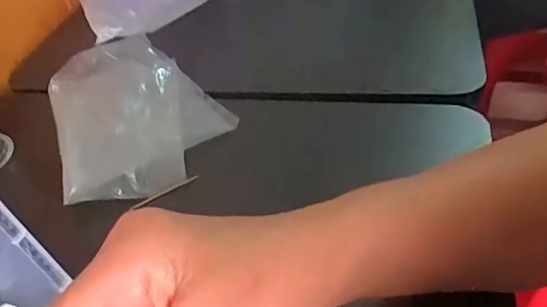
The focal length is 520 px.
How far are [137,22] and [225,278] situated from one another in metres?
0.455

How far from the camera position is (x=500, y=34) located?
1044 mm

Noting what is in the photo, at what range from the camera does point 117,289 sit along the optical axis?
18.3 cm

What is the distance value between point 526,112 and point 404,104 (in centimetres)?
126.7

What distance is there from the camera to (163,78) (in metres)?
0.508

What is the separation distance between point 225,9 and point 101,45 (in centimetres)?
17.0

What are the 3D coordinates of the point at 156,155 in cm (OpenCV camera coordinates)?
(-9.6, 0.2, 43.0)

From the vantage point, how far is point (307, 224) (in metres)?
0.225

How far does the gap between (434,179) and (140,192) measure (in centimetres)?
23.0

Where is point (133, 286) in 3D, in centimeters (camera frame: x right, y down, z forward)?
(-4.9, 4.6, 18.2)

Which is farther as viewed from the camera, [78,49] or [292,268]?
[78,49]

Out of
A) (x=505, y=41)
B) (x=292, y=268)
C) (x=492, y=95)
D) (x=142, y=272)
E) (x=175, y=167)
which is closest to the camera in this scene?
(x=142, y=272)

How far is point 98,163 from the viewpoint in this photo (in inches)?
16.47

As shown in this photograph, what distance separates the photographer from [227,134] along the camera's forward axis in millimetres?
452

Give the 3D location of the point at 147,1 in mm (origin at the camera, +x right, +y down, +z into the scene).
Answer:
(-140, -169, 585)

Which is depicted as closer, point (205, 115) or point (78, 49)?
point (205, 115)

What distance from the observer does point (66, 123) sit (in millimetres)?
462

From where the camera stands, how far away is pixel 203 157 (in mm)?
433

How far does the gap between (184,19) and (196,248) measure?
1.556ft

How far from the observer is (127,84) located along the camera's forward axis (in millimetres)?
513

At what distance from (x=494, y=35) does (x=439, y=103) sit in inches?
26.67

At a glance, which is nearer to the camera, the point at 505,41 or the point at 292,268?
the point at 292,268

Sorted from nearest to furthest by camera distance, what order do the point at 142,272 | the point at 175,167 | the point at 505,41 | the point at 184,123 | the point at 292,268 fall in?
the point at 142,272
the point at 292,268
the point at 175,167
the point at 184,123
the point at 505,41
